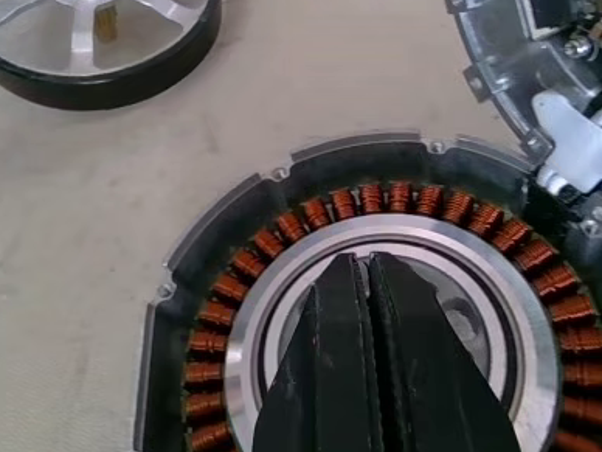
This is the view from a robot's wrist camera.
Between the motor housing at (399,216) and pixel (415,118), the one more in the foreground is the motor housing at (399,216).
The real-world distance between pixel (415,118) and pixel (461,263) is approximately 5 centimeters.
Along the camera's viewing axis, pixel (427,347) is 7 centimeters out.
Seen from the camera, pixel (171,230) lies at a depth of 16 centimeters.
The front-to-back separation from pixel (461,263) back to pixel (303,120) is 5 centimeters.
